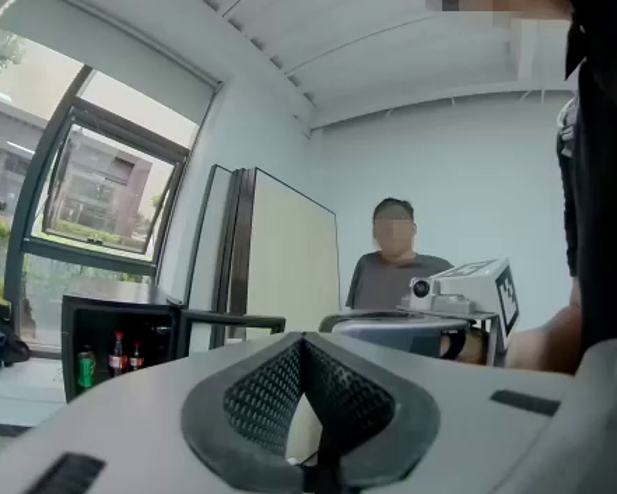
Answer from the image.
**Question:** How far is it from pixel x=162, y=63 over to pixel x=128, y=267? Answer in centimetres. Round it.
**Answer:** 149

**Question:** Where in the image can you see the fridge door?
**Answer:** x=241, y=321

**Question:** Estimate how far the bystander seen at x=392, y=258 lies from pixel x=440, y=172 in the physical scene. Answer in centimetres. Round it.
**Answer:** 101

